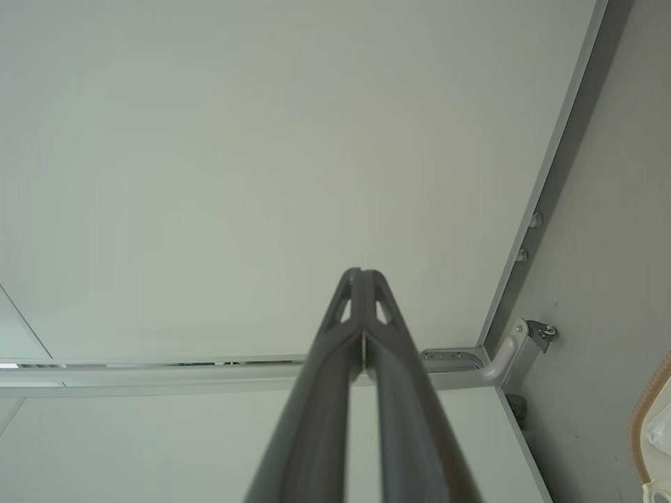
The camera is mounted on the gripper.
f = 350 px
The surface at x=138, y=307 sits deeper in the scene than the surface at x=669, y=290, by 35.2cm.
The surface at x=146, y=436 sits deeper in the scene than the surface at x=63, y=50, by 18.1cm.
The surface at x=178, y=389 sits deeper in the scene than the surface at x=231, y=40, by 27.4cm.
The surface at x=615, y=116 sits 51.1cm from the camera.
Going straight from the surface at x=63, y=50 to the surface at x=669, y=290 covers 92.8cm.
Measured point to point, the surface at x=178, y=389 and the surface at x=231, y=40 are 70.8cm apart.
